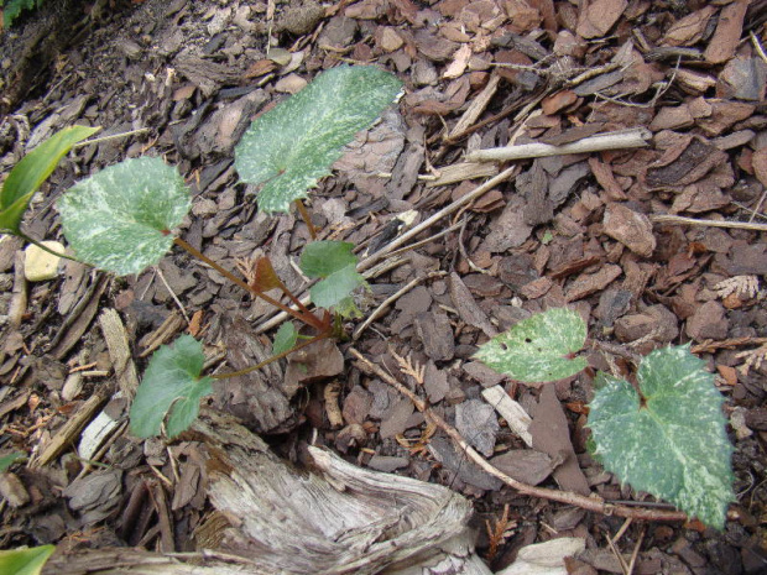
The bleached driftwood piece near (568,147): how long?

4.6 in end to end.

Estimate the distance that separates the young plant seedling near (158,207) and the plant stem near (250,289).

2.8 in

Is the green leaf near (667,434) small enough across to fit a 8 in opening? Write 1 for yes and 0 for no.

1

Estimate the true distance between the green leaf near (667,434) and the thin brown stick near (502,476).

Around 3.9 in.

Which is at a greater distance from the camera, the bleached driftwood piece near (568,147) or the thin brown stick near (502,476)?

The bleached driftwood piece is more distant.

